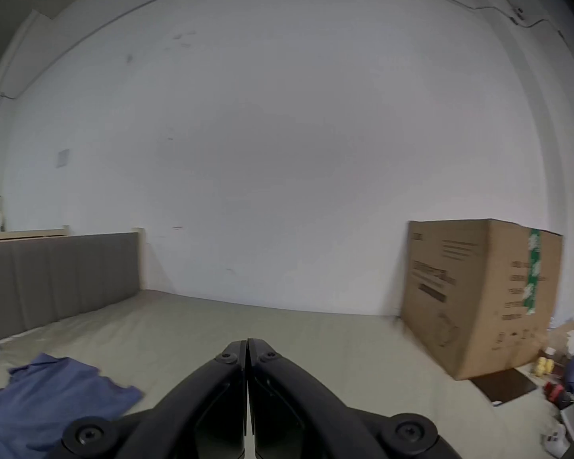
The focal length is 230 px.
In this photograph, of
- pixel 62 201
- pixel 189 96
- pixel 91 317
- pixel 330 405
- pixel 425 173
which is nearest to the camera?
pixel 330 405

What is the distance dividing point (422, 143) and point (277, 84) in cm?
87.0

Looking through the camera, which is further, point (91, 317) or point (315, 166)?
point (315, 166)

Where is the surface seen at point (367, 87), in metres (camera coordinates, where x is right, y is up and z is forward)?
(0.486, 0.807, 1.088)

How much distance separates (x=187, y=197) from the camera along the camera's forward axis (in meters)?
1.19

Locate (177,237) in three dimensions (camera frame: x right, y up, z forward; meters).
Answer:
(-0.628, -0.038, 1.195)

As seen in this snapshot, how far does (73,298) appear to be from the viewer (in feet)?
2.08

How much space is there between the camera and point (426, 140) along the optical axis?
1.06 meters

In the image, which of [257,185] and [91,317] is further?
[257,185]

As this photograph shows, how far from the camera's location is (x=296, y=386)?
0.210ft

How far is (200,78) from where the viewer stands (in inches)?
45.90

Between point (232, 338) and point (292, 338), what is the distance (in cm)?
22.9

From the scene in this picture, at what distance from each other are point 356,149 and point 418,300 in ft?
2.58

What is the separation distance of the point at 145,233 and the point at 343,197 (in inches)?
46.08

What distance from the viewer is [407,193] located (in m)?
1.09

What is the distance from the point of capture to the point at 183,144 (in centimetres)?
118.1

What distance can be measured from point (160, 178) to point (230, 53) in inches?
37.07

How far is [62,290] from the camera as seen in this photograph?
0.58 m

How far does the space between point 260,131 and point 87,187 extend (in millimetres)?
1383

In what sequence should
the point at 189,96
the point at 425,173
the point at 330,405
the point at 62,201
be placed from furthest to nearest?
the point at 62,201 > the point at 189,96 > the point at 425,173 > the point at 330,405

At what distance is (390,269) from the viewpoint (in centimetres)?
110.3

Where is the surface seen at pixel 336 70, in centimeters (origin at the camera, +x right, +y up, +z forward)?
(31.8, 92.3, 110.2)
